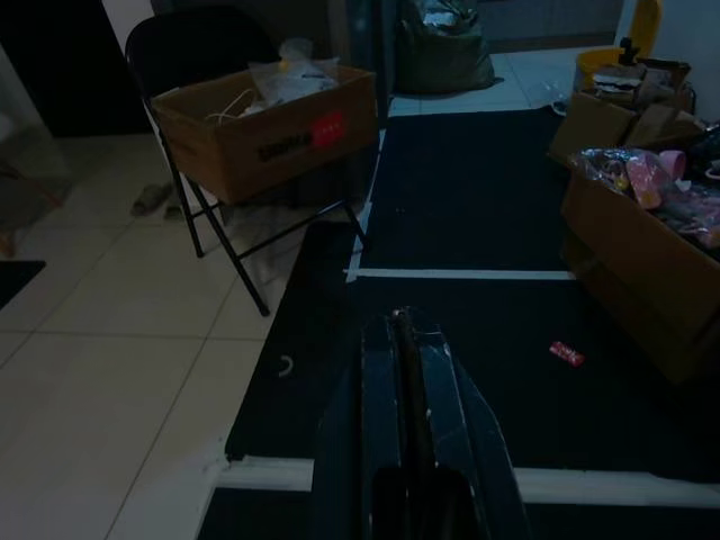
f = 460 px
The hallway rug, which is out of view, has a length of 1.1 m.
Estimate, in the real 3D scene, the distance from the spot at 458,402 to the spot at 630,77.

about 1.715 m

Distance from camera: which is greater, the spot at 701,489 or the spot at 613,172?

the spot at 613,172

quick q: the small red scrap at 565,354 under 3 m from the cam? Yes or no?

yes

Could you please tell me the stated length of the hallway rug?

The hallway rug is 1.1 m long.

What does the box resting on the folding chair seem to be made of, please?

It seems to be made of cardboard.

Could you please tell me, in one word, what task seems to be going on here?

Cleaning

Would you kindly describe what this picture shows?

A dim indoor room is seen from behind a dark gripper, with dark mats on a tiled floor, boxes of assorted items, and a folding chair holding one of the boxes.

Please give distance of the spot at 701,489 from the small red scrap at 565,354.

about 0.345 m

